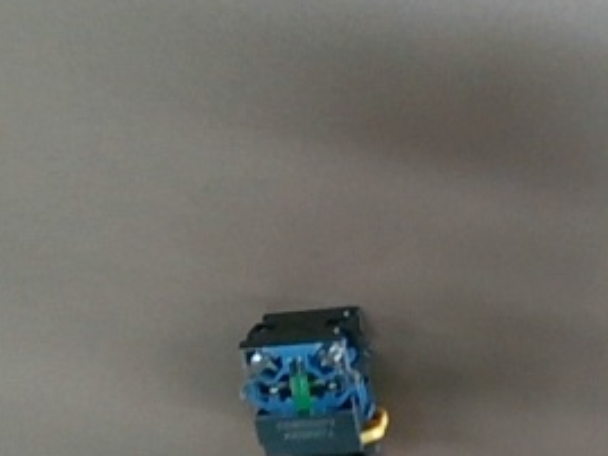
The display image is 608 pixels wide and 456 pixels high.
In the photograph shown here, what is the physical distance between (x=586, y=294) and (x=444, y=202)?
0.054 metres

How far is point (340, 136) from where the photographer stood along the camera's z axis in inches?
10.64

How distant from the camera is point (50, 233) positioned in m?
0.300

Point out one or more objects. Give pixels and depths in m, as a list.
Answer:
- button [317,439]: 0.269 m

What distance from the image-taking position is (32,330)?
313 millimetres

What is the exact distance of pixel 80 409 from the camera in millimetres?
318

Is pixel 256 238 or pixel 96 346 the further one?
pixel 96 346

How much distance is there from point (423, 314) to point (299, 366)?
0.147 feet

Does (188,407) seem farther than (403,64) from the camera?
Yes

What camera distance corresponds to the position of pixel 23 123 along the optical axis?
0.953ft

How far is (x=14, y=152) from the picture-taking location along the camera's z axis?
0.965 feet

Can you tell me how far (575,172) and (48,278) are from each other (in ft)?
0.571

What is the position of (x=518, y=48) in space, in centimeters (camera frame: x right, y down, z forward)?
(6.2, -5.2, 25.1)

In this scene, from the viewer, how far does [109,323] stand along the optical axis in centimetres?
30.6

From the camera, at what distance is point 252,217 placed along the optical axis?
28.4 cm

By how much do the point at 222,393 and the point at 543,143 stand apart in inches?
5.42

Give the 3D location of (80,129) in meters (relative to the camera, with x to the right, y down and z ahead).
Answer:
(-0.067, -0.029, 0.287)

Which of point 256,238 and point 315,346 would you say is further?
point 256,238
